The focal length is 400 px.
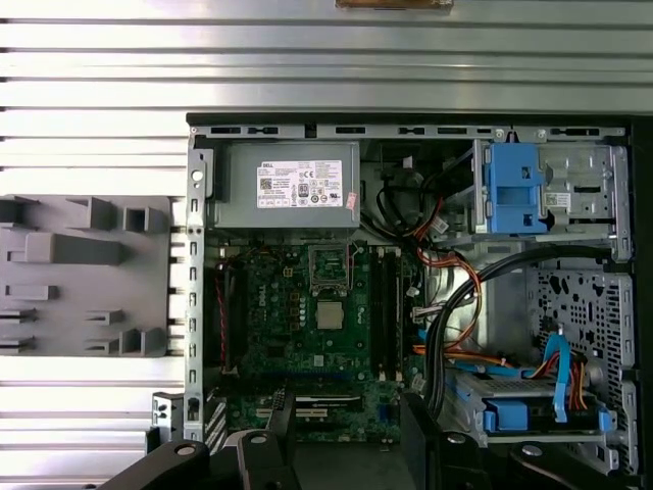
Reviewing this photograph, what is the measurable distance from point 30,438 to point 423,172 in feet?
2.00

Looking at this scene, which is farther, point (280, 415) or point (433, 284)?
point (433, 284)

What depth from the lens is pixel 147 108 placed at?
0.53 metres

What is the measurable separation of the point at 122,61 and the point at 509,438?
24.94 inches

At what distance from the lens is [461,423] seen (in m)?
0.42

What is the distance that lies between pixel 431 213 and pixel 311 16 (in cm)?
31.0

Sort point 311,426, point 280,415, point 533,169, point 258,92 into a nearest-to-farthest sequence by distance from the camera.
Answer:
point 280,415, point 533,169, point 311,426, point 258,92

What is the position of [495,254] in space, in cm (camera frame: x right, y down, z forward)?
(19.7, 0.6, 47.0)

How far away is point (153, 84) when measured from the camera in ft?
1.75

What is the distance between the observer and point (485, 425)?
0.37 m

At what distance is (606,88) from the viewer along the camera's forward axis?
0.54m

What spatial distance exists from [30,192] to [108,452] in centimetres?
35.3

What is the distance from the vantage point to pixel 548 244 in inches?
16.03

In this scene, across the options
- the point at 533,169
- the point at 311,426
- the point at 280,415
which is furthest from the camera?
the point at 311,426

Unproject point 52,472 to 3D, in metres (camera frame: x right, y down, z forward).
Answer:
(-0.348, 0.282, 0.506)

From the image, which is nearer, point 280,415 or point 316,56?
point 280,415

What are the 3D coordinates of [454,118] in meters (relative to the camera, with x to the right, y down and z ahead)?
(0.115, -0.118, 0.362)

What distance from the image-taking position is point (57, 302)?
513 millimetres

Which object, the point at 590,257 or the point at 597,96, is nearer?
the point at 590,257

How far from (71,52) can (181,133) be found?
0.18 m

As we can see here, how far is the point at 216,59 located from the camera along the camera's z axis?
0.54m

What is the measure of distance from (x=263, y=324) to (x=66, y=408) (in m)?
0.28

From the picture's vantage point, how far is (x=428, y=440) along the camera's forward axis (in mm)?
109
